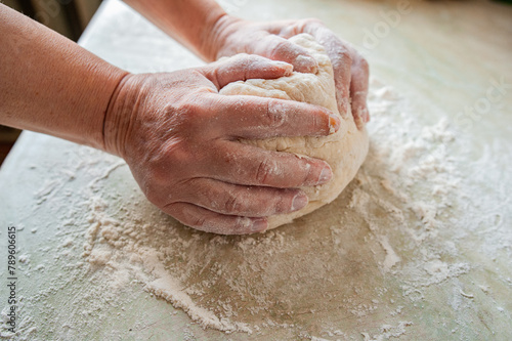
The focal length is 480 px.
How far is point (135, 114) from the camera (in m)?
0.360
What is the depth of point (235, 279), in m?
0.359
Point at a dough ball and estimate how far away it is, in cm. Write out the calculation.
Position in the image: (323, 148)
Edges: (290, 38), (333, 198)
Apparent size = √((333 - 290)² + (198 - 38)²) = 166 px
True size ≈ 13.0 cm
Distance from the camera = focal length × true size / apparent size = 480 × 13.0 / 166 = 37.6 cm
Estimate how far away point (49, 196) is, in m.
0.414
